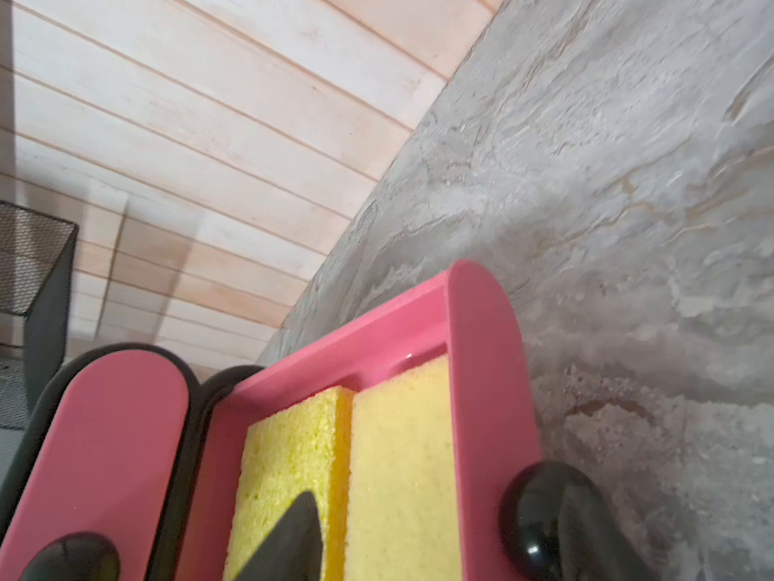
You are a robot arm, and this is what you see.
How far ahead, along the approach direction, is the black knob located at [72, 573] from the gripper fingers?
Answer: About 0.039 meters along the axis.
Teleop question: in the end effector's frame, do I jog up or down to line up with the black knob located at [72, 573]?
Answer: For pointing at the black knob located at [72, 573], the required vertical shift in the gripper's frame is down.
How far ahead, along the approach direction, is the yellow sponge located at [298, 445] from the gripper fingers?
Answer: About 0.087 meters along the axis.
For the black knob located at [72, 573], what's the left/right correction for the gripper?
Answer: Something like 0.140 meters left.
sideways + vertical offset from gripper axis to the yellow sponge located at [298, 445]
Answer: In gripper coordinates, pointing the fingers straight at the yellow sponge located at [298, 445] calls for a shift of 0.069 meters left and 0.076 meters down.
